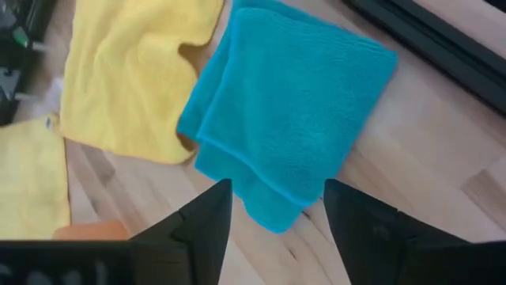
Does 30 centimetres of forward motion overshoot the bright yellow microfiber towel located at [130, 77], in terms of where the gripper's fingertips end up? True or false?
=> true
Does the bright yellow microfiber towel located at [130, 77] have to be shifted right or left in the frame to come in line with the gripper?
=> right
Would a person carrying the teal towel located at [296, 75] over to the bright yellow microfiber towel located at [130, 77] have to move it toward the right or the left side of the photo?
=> left
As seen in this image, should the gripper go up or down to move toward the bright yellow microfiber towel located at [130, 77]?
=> up
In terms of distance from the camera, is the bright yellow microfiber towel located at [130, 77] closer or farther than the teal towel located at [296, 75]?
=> farther
